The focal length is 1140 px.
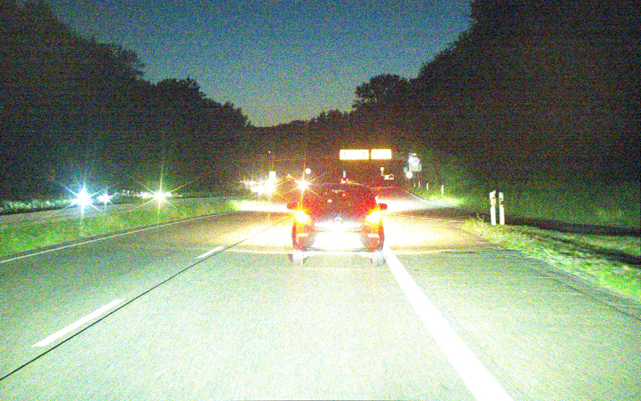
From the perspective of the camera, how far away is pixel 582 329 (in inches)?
477

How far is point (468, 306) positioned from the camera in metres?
14.2

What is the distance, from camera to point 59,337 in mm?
10943

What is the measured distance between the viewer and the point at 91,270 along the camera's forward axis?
1937cm

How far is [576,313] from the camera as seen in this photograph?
1360 centimetres

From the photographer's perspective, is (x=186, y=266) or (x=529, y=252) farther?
(x=529, y=252)

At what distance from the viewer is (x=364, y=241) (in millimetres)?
18860

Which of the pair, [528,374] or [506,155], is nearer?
[528,374]

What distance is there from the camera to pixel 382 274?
1895 cm

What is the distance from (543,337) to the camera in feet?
37.6

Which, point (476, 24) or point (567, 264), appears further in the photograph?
point (476, 24)

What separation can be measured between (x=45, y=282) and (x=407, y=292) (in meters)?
5.46

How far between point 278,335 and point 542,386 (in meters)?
3.40

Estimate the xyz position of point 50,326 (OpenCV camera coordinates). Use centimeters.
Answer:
(-276, 134, 1181)

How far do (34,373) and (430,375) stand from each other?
3141 millimetres

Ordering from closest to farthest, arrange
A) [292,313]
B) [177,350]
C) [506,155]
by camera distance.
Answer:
1. [177,350]
2. [292,313]
3. [506,155]

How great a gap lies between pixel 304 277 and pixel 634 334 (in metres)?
7.19

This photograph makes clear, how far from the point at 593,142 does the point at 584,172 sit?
3.75 meters

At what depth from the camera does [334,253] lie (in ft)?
61.6

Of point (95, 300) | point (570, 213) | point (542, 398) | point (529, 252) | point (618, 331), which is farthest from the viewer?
point (570, 213)

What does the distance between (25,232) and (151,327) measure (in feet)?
45.5

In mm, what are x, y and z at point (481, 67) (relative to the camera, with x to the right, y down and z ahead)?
(10259, -8043, 72001)

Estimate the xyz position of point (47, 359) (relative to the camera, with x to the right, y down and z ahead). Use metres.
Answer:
(-2.28, 1.37, 9.65)
